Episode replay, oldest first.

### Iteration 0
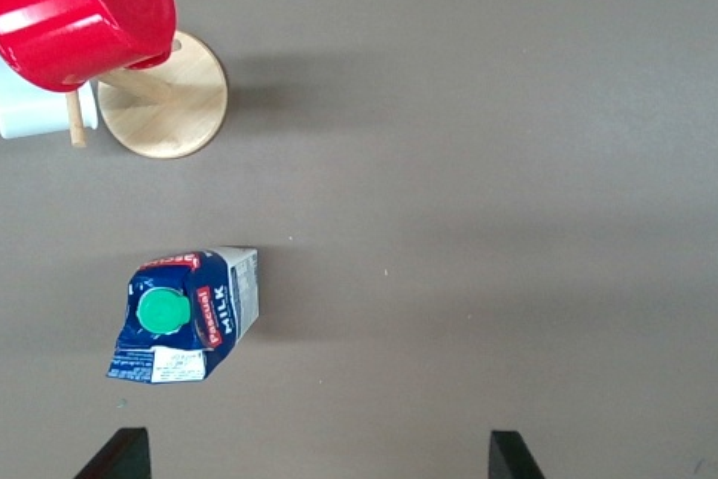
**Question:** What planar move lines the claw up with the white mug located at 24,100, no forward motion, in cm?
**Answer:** 22.9 left, 14.6 up


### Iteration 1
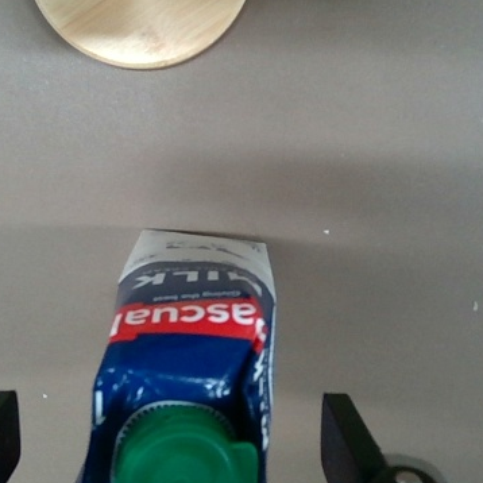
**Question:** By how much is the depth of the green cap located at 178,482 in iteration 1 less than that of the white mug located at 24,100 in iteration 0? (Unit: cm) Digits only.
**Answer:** 29.1

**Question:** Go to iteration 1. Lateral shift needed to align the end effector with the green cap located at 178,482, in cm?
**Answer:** 0.5 right

